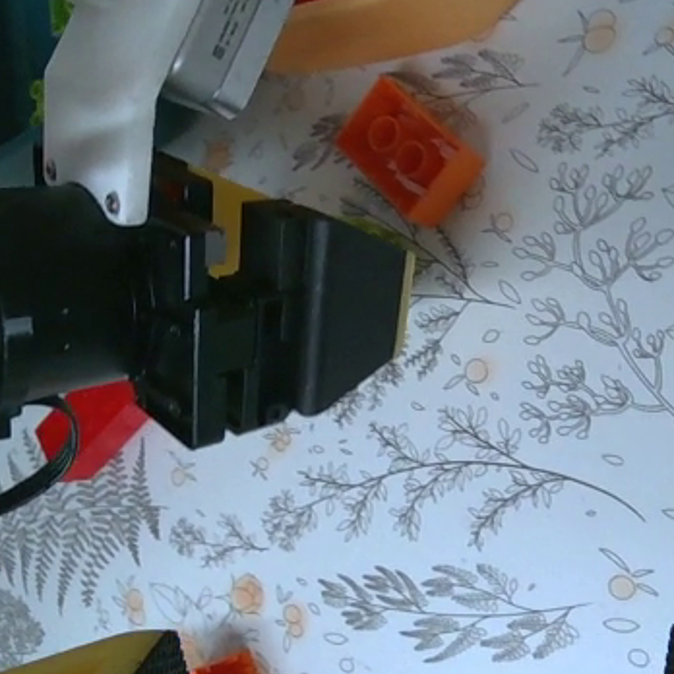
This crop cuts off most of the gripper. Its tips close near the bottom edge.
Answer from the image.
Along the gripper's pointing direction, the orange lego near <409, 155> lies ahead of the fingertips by 21 centimetres.
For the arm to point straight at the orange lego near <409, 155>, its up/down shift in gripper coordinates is 3 centimetres up.
